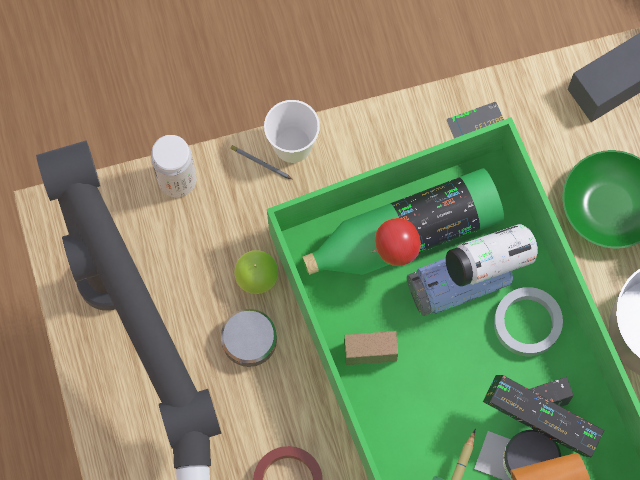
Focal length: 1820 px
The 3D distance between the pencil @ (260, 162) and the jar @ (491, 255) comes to 1.4 ft.
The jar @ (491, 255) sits 8.8 ft from the camera.
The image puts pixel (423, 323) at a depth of 9.2 ft.
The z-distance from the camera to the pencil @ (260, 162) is 9.4 ft.
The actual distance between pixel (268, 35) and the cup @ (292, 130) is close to 3.4 ft.
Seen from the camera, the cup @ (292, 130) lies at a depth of 9.5 ft.
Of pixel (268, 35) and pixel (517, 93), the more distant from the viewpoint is pixel (268, 35).
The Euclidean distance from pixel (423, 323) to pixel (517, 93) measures 1.3 ft.
